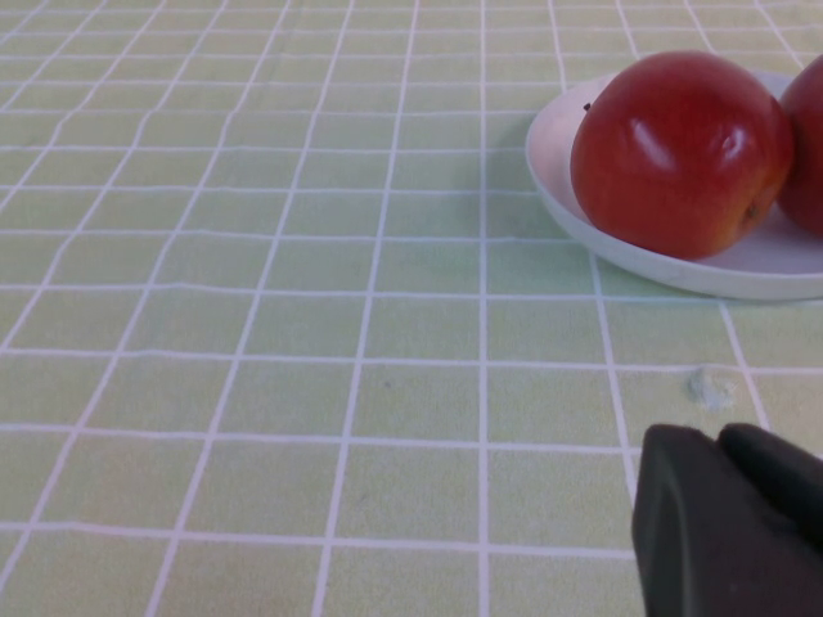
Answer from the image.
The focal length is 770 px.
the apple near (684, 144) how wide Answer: From the image, the width of the apple near (684, 144) is estimated at 8.0 cm.
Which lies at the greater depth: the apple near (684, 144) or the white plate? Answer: As for the apple near (684, 144) and the white plate, the farther away is the white plate.
